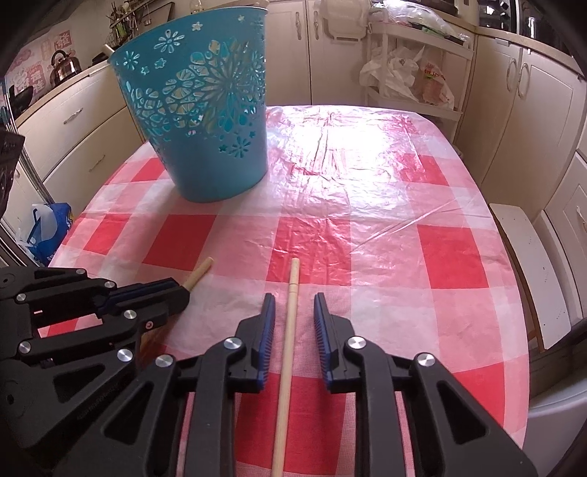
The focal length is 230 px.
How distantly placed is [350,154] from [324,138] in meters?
0.05

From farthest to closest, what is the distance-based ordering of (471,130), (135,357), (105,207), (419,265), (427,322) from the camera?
(471,130)
(105,207)
(419,265)
(427,322)
(135,357)

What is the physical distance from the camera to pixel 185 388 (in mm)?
64

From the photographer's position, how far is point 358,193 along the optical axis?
188mm

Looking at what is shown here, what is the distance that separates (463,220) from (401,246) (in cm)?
7.7

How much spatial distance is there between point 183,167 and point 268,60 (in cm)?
96.9

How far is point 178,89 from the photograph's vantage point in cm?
10.5

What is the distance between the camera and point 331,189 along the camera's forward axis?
193mm

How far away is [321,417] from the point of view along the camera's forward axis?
9.2cm

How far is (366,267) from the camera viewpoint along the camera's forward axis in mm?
145

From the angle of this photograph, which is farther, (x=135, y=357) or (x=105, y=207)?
(x=105, y=207)

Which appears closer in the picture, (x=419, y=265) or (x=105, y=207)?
(x=419, y=265)

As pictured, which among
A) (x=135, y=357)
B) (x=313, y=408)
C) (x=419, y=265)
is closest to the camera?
(x=135, y=357)

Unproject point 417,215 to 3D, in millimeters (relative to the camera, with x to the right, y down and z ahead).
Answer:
(102, -26, 168)

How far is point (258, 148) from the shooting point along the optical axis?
18.5cm

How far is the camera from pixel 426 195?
0.18m

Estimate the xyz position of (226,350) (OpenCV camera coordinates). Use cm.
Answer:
(-2.6, 3.9, 7.5)

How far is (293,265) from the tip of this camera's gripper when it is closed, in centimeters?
3.1

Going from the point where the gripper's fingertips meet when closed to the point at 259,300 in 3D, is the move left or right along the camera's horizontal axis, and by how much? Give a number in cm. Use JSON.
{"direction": "left", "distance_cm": 2.3}

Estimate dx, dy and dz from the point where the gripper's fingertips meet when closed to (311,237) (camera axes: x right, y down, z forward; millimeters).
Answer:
(11, -43, 35)

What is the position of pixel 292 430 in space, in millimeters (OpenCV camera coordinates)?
(-1, 95, 88)

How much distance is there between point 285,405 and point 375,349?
0.06 meters

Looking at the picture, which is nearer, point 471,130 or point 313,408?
point 313,408

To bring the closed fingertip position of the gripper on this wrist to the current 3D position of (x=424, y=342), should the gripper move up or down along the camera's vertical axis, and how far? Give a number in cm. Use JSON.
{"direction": "down", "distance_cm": 2.1}

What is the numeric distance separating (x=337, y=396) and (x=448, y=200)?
190mm

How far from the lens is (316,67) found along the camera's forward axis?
0.76 m

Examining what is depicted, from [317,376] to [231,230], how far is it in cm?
12.4
